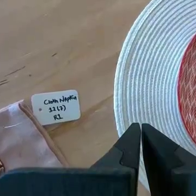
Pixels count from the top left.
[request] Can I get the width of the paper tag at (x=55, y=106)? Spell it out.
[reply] four centimetres
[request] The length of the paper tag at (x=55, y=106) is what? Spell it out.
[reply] five centimetres
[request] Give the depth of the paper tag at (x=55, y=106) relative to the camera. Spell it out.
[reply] twenty centimetres
